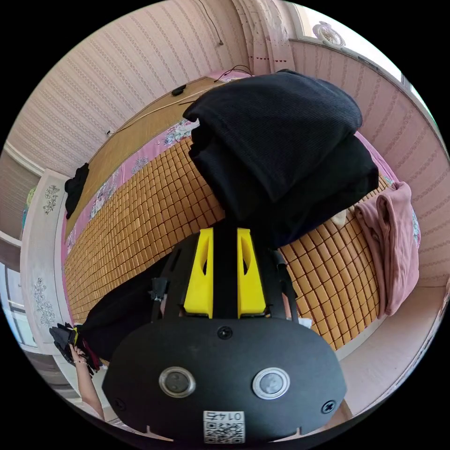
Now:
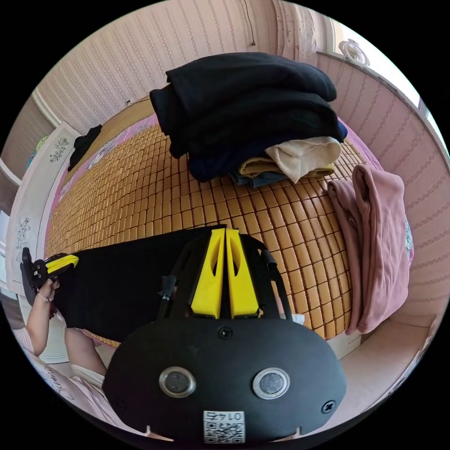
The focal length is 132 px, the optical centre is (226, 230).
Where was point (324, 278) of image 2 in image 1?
[360, 287]
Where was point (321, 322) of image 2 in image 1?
[361, 317]
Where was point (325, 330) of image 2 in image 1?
[364, 321]
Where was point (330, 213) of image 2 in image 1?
[359, 233]
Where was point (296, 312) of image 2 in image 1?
[345, 316]
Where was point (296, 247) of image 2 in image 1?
[340, 272]
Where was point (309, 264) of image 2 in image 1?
[350, 281]
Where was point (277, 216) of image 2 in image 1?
[324, 251]
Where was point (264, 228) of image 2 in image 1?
[316, 264]
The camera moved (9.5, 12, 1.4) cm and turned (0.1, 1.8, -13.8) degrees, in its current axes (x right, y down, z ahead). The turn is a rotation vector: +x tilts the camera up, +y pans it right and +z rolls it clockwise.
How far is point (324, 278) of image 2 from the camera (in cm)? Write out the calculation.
Same point in image 1: (360, 287)
Lens distortion: too large to triangulate
Depth ≈ 18.8 cm
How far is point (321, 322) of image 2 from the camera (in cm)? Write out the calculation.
Same point in image 1: (361, 317)
Lens distortion: too large to triangulate
Depth ≈ 16.4 cm
